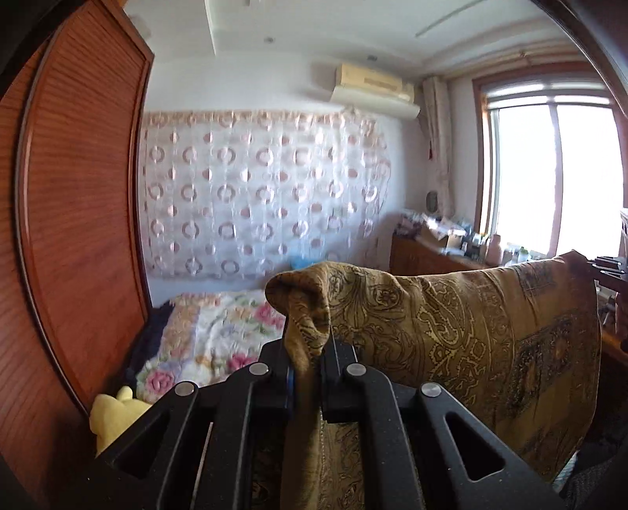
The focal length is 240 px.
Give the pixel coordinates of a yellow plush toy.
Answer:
(114, 412)

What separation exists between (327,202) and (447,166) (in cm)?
115.0

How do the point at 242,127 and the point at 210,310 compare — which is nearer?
the point at 210,310

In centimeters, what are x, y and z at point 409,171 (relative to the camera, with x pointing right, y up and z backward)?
(96.2, 88.1, -203.9)

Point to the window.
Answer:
(550, 177)

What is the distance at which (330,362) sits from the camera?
0.277ft

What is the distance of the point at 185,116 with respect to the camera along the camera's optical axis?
57.92 inches

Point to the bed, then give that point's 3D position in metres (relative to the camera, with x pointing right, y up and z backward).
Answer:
(220,330), at (-0.373, -0.278, -0.970)

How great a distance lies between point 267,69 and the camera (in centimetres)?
149.8

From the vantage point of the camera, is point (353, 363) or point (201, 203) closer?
point (353, 363)

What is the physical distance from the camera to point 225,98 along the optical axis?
4.952 feet

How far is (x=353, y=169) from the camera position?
1.93 m

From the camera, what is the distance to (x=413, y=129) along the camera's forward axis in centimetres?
191.3

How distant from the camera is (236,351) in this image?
2.758 ft

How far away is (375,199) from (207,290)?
165.2 cm

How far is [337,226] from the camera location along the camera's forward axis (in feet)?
6.73

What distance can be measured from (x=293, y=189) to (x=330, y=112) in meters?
0.74

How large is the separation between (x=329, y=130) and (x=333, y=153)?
0.660 feet

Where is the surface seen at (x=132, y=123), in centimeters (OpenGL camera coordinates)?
(-72.6, 58.4, -68.0)

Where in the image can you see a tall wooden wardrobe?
[75, 235]

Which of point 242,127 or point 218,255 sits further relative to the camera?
point 218,255
